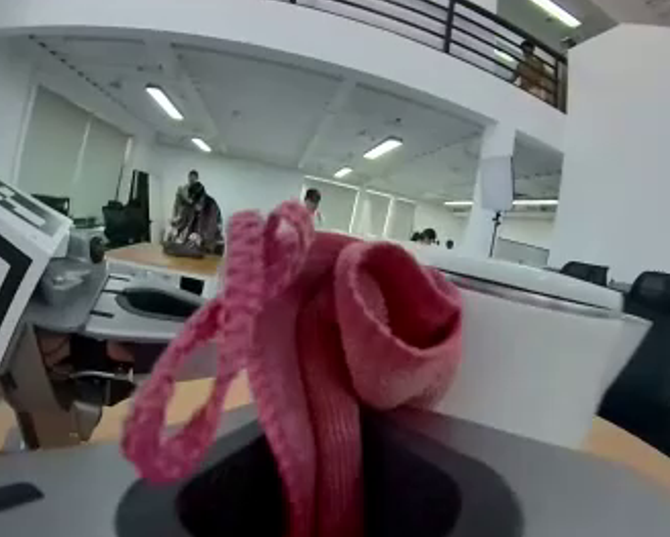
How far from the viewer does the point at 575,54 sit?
2652 millimetres

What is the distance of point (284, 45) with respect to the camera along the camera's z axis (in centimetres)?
216.8

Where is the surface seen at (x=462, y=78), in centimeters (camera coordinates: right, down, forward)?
(123.2, -178.6, 251.4)

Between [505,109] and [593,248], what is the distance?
163.3 centimetres

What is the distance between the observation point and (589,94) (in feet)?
8.320

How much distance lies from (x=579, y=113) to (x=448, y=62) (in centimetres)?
168.8

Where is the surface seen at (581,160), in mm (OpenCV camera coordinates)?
(2642, -1107, 2691)

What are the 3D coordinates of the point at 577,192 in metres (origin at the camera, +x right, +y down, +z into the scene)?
(2.576, -0.757, 2.753)

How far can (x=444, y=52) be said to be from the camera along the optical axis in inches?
101.88

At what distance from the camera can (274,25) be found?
2112 mm

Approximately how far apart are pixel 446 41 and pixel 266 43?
181.3 cm

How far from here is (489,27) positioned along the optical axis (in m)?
2.662

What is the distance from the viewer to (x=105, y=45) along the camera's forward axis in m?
2.417

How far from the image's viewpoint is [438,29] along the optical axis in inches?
100.20

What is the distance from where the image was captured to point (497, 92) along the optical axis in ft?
8.564
